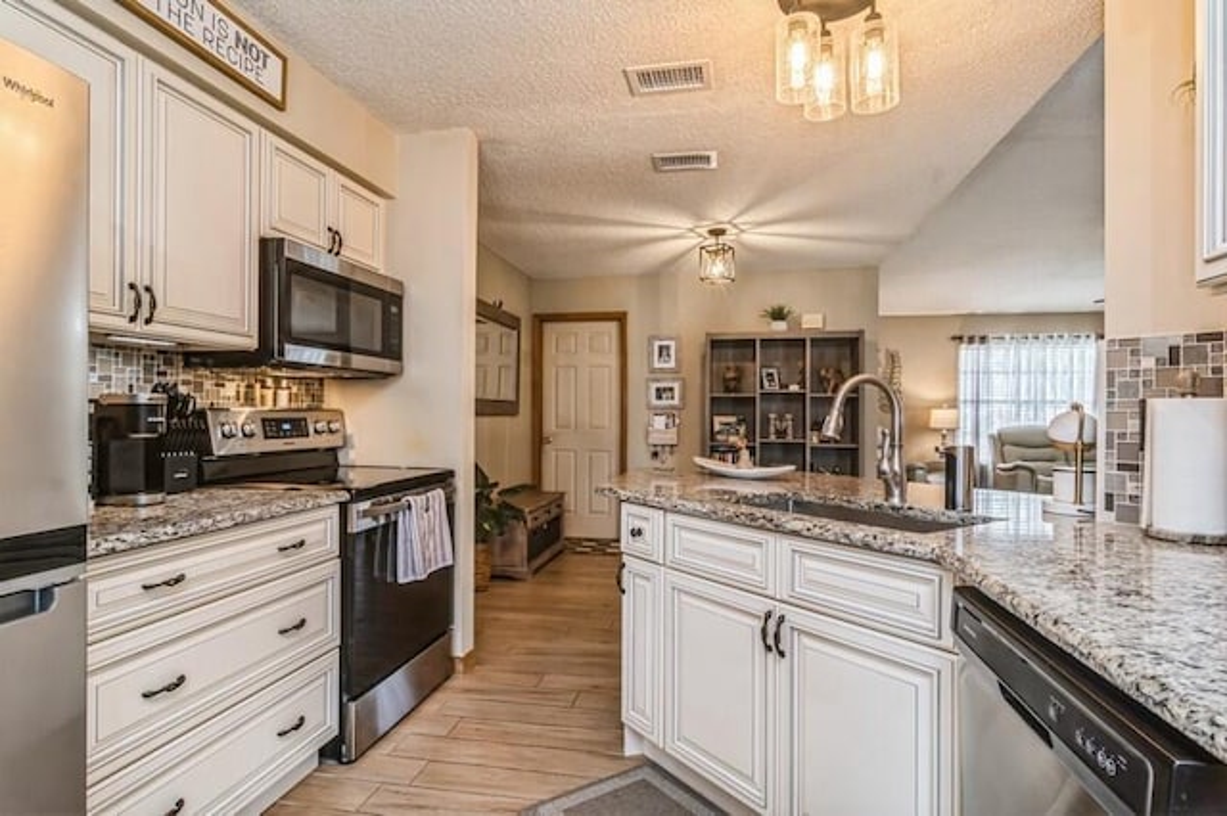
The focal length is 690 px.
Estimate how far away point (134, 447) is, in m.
1.889
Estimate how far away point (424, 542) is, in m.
2.662
